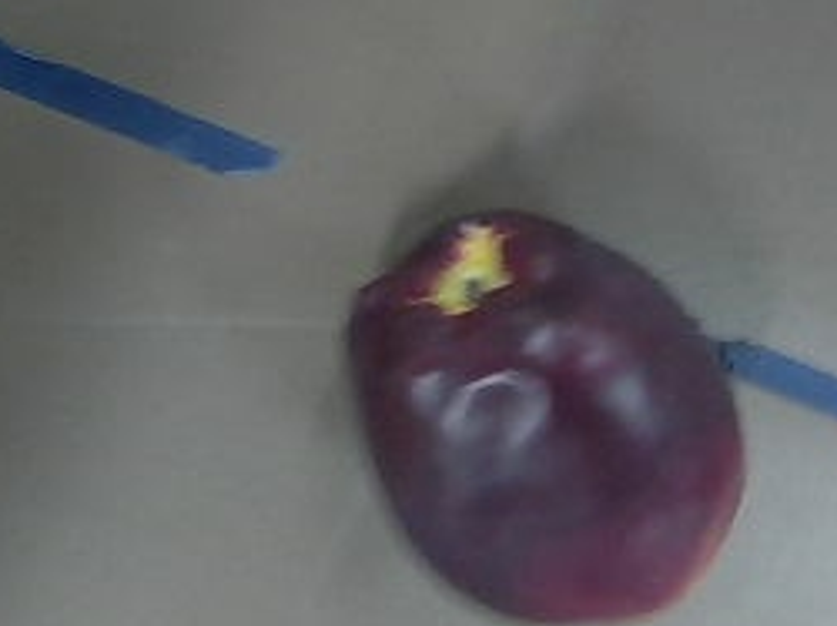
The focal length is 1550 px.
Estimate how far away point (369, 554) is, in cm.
36.9
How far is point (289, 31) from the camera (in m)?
0.334
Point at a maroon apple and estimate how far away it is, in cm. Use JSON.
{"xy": [547, 413], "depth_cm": 32.0}
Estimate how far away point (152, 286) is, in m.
0.345
